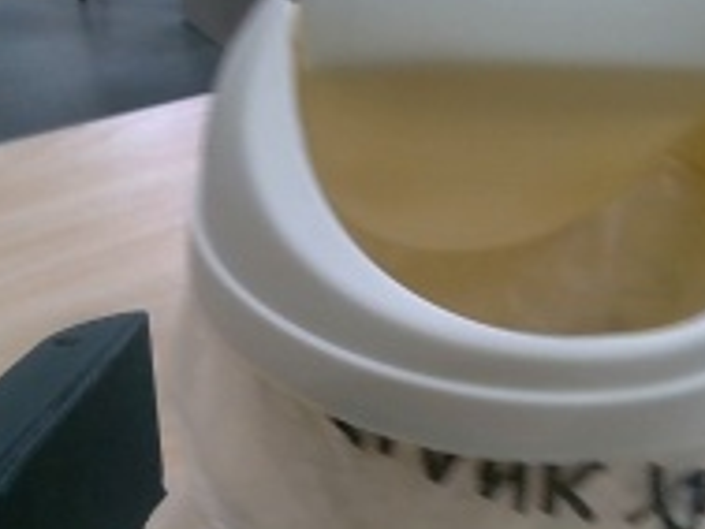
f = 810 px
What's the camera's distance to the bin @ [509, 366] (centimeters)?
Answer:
about 12.9 centimeters
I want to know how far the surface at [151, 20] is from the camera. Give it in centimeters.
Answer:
about 216.4 centimeters
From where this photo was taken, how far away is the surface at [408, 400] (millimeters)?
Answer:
about 134 millimeters
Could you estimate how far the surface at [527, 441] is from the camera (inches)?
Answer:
about 5.2 inches
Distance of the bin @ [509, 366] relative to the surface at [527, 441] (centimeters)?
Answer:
about 1.4 centimeters
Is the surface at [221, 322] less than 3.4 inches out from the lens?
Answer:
no
